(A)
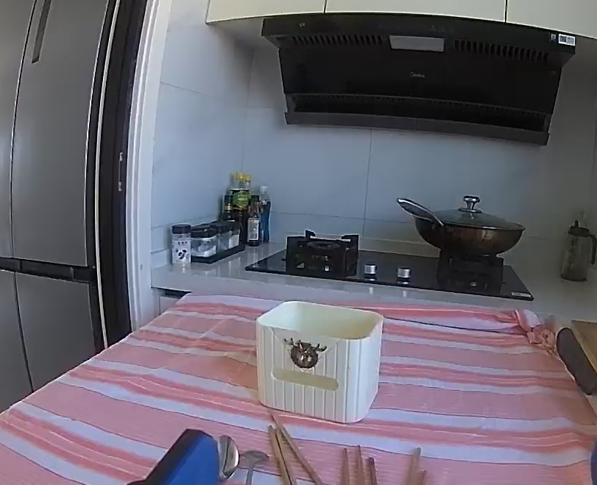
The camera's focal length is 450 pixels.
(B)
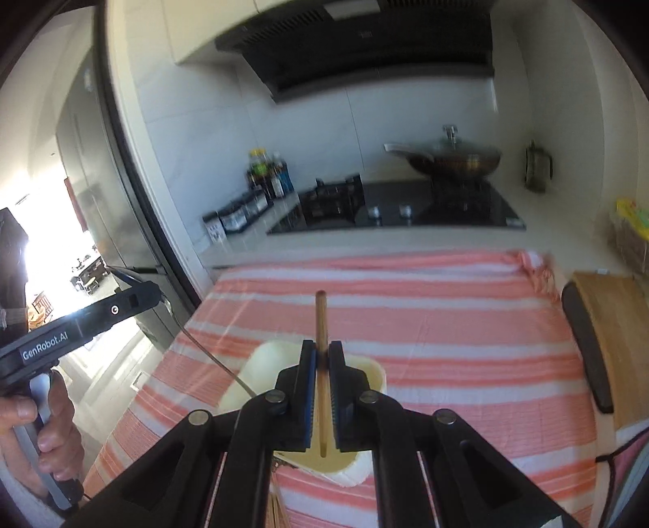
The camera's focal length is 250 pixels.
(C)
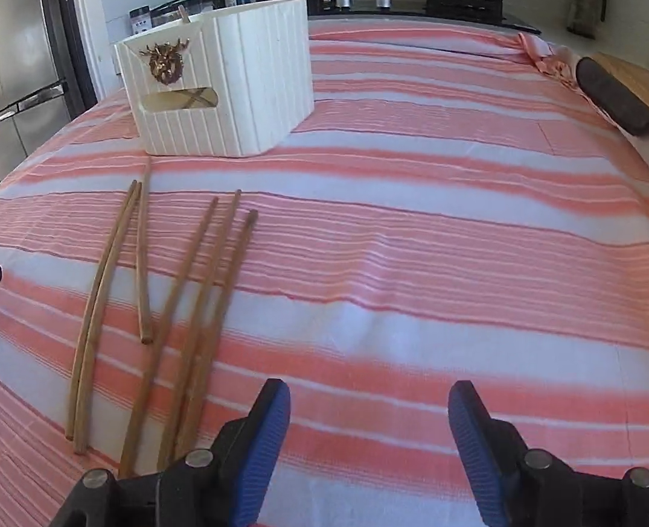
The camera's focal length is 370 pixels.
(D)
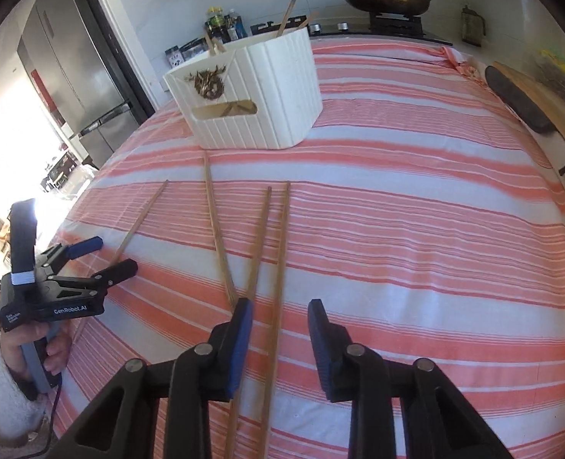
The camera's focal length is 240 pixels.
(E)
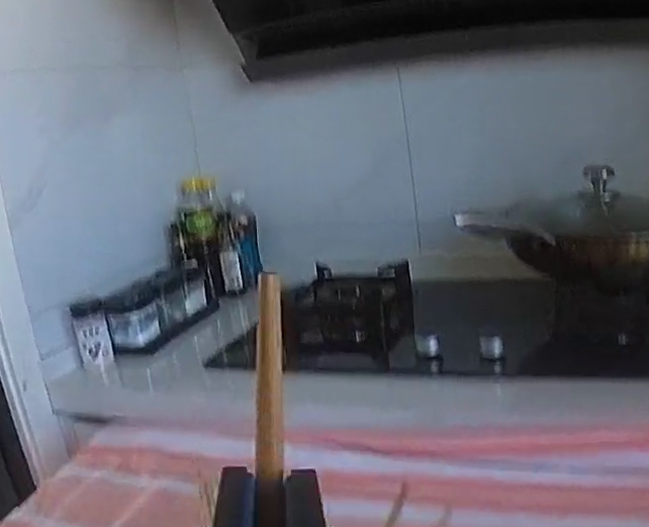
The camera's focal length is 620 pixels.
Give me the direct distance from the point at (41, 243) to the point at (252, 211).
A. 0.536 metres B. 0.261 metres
A.

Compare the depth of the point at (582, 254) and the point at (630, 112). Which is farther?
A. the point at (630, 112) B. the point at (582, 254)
A.

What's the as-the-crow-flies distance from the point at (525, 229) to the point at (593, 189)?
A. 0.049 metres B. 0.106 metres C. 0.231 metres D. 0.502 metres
C.

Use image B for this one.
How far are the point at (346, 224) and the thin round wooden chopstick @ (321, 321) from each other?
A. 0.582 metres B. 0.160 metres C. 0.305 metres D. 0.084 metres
A.

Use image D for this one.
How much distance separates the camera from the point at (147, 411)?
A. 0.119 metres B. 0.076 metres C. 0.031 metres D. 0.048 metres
D.

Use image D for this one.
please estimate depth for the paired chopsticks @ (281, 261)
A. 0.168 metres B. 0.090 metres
A.

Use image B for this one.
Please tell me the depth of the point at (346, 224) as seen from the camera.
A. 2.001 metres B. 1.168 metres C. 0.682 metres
C.

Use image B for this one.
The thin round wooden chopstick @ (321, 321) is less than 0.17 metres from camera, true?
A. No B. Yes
B.

